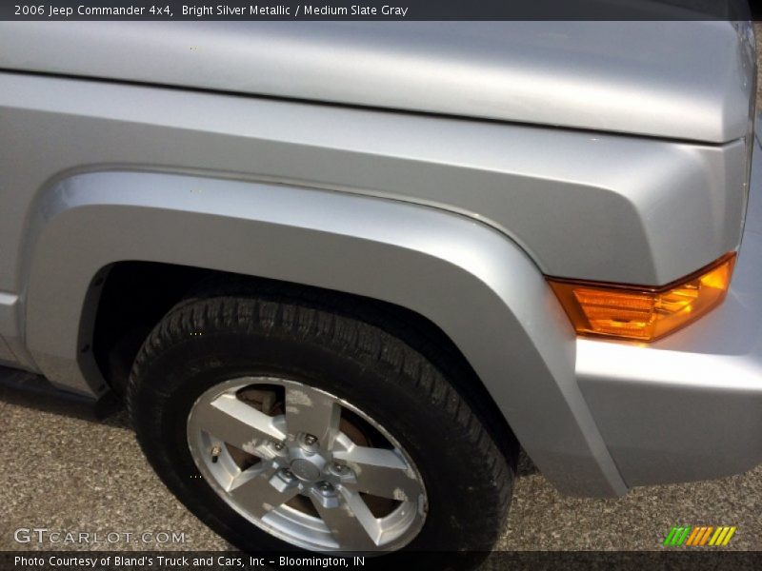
Would a 0.07 m slot accommodate the wheel spoke at (x=237, y=423) widthwise? (Y/N)
N
How long is the black tire at (x=335, y=371) at its longest point? A rough figure will do.
0.7 m
real length of the wheel spoke at (x=237, y=423)? A rough figure will do.
0.2 m
